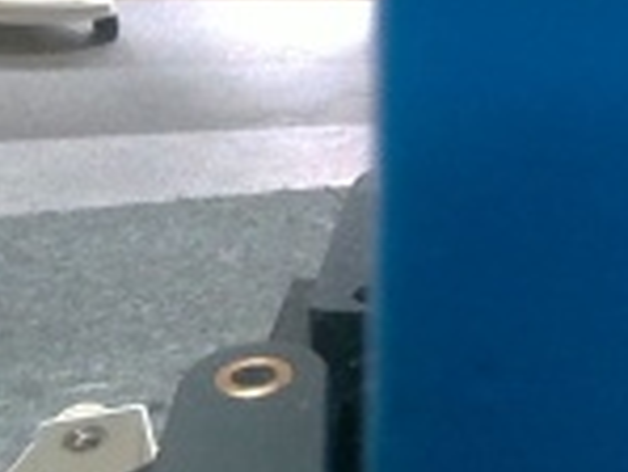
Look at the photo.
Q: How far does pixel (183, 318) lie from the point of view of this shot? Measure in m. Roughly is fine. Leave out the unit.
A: 1.4
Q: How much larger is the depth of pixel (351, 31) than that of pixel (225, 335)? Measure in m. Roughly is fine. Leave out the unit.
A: 0.8
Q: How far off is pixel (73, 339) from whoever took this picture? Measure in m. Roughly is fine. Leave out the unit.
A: 1.3
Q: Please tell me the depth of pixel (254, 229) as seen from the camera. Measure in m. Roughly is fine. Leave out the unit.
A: 1.5
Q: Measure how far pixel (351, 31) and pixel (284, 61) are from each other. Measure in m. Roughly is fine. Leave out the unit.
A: 0.2
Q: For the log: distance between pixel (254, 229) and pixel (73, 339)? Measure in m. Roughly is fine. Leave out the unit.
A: 0.3
